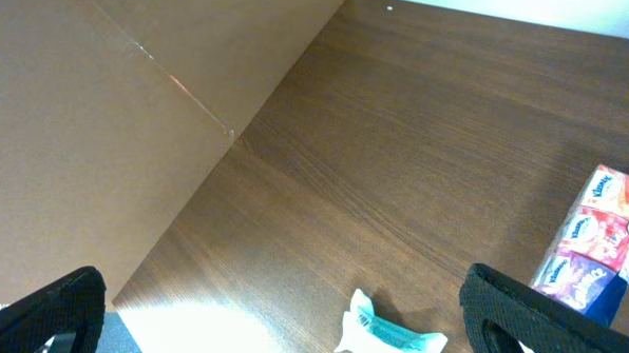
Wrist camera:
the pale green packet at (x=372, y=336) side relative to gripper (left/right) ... Right
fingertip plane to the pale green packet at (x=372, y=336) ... 20.3 cm
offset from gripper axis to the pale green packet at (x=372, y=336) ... 9.0 cm to the right, 29.0 cm down
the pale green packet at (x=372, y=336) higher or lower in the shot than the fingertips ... Lower
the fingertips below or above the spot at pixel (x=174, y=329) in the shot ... Above
